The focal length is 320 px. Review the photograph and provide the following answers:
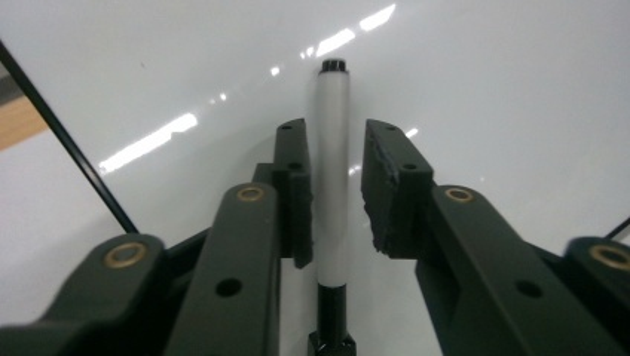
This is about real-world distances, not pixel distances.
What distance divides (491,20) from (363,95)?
0.210 feet

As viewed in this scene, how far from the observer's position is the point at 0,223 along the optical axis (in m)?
0.235

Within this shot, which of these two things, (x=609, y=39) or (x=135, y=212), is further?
(x=609, y=39)

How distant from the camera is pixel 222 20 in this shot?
102 millimetres

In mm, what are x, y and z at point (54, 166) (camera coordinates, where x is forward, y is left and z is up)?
(258, 210, 9)

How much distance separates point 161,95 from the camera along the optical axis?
0.326 feet

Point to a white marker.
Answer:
(330,171)

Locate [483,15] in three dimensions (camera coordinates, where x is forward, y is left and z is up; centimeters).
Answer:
(12.8, -6.7, 6.5)

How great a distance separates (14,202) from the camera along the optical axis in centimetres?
24.3

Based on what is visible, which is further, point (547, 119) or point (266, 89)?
point (547, 119)

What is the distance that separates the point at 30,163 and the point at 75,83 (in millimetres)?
235

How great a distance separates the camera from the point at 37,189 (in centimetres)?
24.8

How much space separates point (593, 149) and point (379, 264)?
11.8cm

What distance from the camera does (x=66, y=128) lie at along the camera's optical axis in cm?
9.3

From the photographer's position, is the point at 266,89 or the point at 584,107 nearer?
the point at 266,89

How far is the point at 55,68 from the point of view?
0.091 meters

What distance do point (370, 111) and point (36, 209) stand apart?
26.1cm

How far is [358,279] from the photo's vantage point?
119 mm
